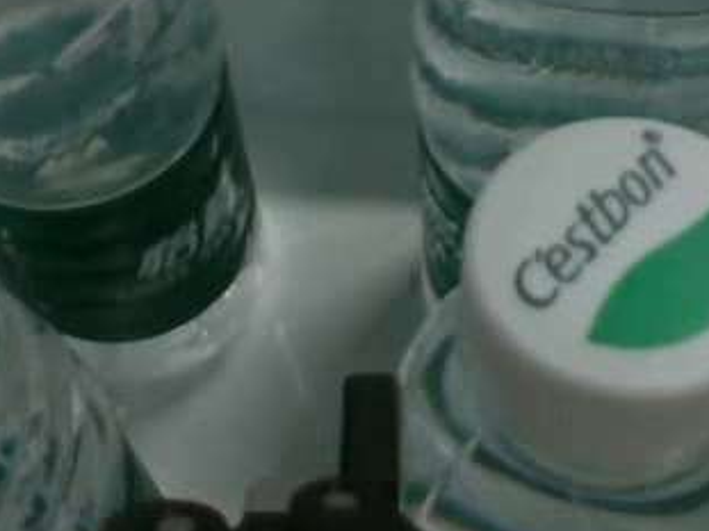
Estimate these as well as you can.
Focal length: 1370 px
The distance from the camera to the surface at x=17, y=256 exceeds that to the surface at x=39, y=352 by 7.0cm.
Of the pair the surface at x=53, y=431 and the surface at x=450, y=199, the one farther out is the surface at x=450, y=199.
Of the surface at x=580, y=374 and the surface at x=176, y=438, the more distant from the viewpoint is the surface at x=176, y=438.
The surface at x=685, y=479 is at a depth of 14.9cm.
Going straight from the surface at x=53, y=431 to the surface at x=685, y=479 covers 8.9cm.
